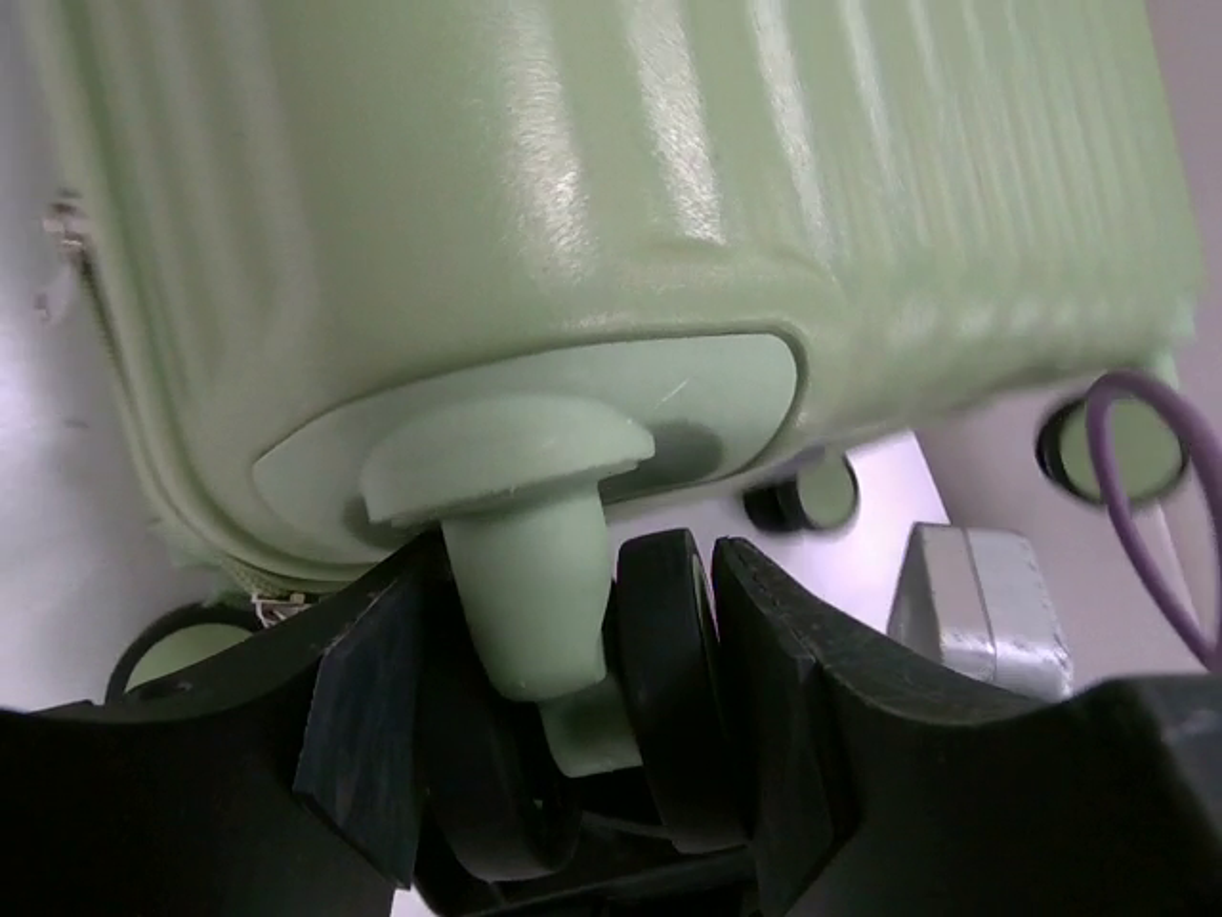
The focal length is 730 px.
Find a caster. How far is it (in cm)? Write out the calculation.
Pixel: (663, 654)
Opposite edges: (645, 537), (694, 852)
Size in the image = √((694 − 645)² + (852 − 537)²) = 319 px
True size ≈ 5.4 cm
Distance from the camera = focal length × true size / size in the image = 730 × 5.4 / 319 = 12.4 cm
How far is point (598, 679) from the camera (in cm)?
11.9
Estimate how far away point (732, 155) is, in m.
0.126
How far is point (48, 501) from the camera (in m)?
0.246
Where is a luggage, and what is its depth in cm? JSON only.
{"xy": [464, 262], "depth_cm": 10.1}
